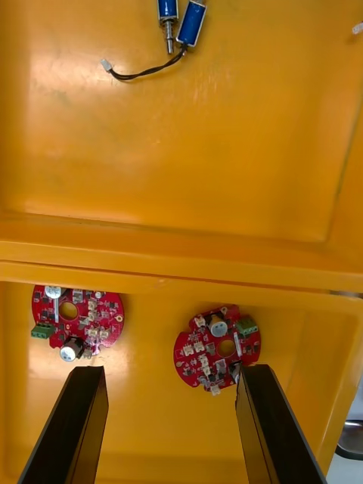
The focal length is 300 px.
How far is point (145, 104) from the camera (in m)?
0.244
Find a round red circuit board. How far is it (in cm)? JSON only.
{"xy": [102, 318], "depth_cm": 27.7}
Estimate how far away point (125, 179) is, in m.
0.259
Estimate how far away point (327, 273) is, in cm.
21.8
